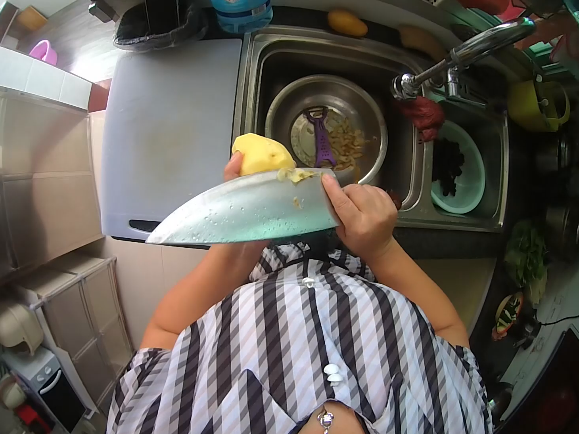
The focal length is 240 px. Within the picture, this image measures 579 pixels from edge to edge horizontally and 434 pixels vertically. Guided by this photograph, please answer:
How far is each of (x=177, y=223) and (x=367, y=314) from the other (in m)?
0.193

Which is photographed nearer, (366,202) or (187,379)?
(187,379)

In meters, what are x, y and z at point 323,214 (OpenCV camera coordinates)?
(0.040, -0.003, 0.284)

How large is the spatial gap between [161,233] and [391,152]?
0.665 meters

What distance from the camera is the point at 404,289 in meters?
0.320

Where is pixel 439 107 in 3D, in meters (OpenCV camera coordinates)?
(0.372, -0.270, 0.473)

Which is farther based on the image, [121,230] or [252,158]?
[121,230]

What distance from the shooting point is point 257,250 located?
0.308 metres

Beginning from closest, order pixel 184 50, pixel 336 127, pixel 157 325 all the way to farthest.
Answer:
pixel 157 325 → pixel 184 50 → pixel 336 127

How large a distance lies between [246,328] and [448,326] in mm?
298

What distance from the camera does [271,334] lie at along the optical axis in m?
0.187

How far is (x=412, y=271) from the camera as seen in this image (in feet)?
1.063

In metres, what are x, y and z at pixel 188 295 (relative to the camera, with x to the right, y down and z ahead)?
(-0.133, 0.105, 0.290)

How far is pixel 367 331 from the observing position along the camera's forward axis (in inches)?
7.70

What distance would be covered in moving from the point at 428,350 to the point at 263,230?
0.204m

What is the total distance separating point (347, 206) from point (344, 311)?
12.2 centimetres

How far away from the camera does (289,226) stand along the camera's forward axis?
25.4 centimetres

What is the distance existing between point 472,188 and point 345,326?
0.733 meters

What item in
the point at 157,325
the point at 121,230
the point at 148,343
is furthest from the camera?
the point at 121,230

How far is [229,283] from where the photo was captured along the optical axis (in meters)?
0.293

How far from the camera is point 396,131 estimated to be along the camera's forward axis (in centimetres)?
62.4

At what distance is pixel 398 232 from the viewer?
0.531 m

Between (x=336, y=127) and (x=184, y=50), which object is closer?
(x=184, y=50)
